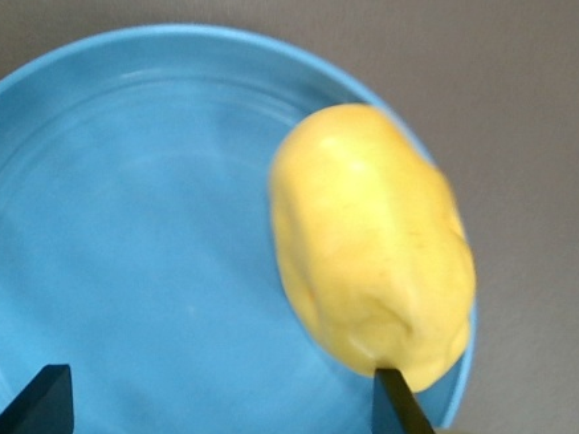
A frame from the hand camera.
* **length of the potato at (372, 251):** 9 cm
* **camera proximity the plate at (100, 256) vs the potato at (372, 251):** The potato
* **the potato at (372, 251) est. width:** 6 cm
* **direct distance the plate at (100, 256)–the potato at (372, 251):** 10 cm
